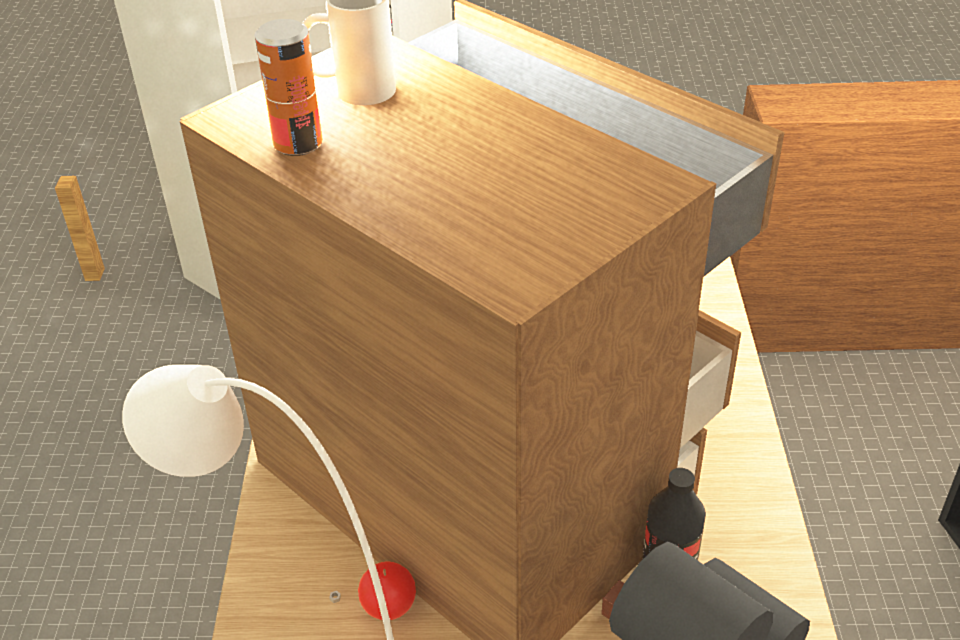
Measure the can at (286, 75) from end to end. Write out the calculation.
Real span ≈ 14.0 cm
Opposite edges: (279, 19), (298, 155)
Span in pixels = √((298 − 279)² + (155 − 19)²) = 137 px
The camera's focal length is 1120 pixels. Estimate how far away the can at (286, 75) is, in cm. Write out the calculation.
Depth = focal length × real span / span in pixels = 1120 × 14.0 / 137 = 114.5 cm
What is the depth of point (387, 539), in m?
1.418
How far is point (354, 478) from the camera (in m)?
1.396
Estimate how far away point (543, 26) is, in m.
3.991
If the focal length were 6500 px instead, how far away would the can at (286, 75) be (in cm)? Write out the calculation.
Depth = focal length × real span / span in pixels = 6500 × 14.0 / 137 = 664.2 cm
